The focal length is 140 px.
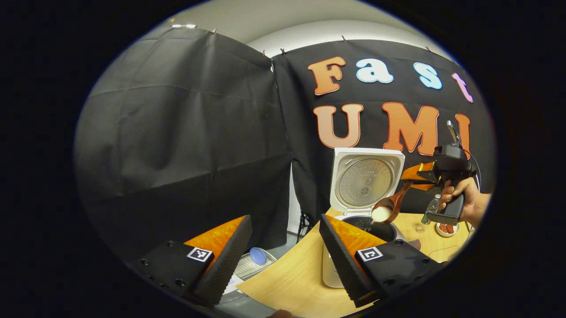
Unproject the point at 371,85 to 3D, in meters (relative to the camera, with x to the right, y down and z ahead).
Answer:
(0.524, -0.509, 0.601)

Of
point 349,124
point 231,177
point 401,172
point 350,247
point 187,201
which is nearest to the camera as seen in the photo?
point 350,247

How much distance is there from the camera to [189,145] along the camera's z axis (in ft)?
1.432

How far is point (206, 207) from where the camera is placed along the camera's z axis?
49.3 centimetres

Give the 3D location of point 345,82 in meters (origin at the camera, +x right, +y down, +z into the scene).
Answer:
(0.399, -0.567, 0.709)

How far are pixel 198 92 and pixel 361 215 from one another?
2.756 ft

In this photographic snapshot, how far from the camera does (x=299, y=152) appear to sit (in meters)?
1.052

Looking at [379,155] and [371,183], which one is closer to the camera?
[379,155]

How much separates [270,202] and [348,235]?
89.5cm

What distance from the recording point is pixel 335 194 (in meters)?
0.433

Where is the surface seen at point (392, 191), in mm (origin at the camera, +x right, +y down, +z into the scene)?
(377, 120, 366)

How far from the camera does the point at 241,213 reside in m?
0.690

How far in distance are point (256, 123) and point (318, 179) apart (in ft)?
2.117

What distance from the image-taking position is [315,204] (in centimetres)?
108.8

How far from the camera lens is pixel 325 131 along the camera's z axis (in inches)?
35.11

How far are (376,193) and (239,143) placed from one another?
627 millimetres

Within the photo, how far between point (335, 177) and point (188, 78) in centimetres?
72.8

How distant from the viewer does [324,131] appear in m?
0.898

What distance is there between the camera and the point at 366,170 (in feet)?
1.246

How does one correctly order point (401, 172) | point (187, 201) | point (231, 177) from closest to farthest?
point (401, 172) < point (187, 201) < point (231, 177)

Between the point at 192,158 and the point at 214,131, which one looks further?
the point at 214,131

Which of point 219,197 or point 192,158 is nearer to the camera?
point 192,158

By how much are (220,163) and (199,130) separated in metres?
0.182
